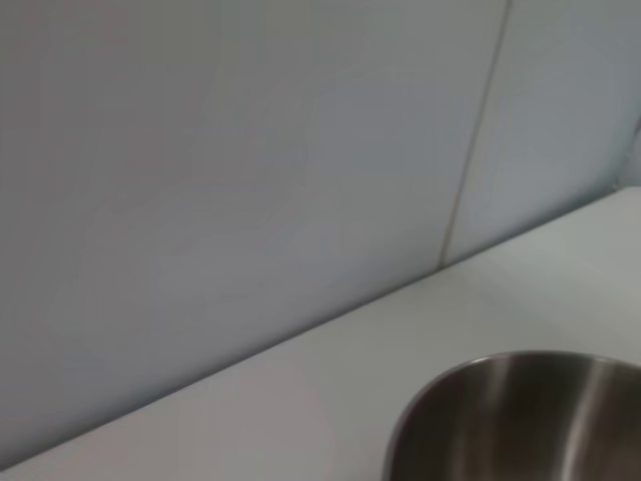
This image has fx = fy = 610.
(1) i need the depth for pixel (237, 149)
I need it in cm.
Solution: Approximately 35.5cm.
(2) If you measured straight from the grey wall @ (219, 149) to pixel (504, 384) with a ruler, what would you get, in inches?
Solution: That's roughly 8.5in.
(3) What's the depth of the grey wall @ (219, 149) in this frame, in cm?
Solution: Around 34.7cm.
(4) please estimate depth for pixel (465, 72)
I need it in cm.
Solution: Depth: 45.5cm.
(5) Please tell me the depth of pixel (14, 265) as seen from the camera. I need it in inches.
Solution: It's roughly 11.9in from the lens.
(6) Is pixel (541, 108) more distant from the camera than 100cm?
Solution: no
